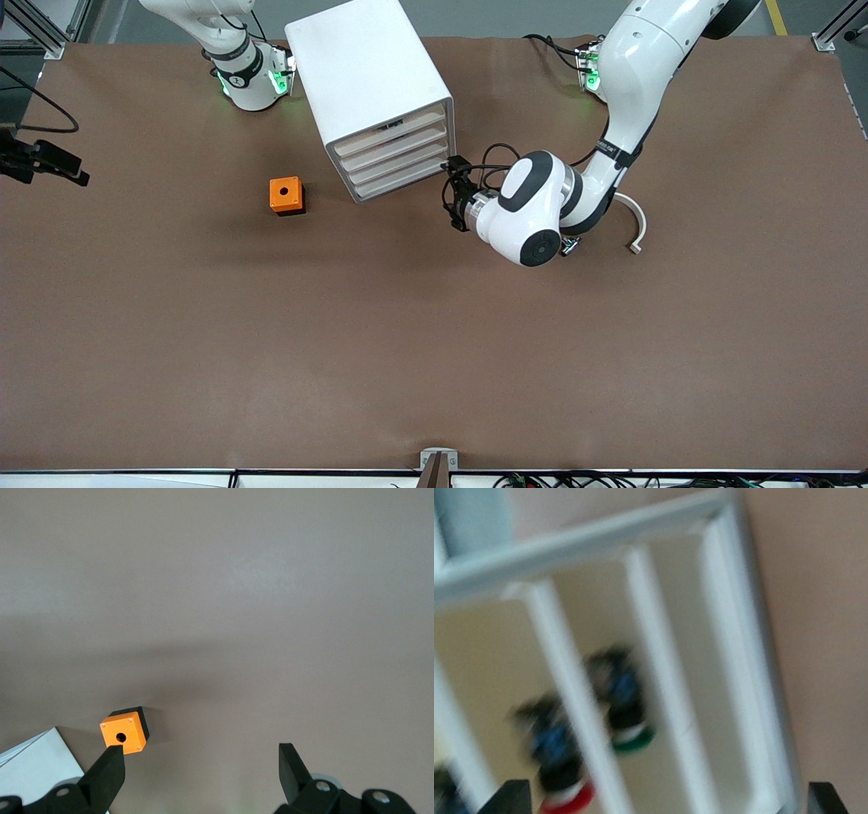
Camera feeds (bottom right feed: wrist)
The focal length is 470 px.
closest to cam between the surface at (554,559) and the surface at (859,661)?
surface at (554,559)
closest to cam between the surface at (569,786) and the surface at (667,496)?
surface at (569,786)
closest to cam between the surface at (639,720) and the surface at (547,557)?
surface at (547,557)
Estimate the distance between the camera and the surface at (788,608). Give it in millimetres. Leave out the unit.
329
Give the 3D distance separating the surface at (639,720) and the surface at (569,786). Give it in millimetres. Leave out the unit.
72
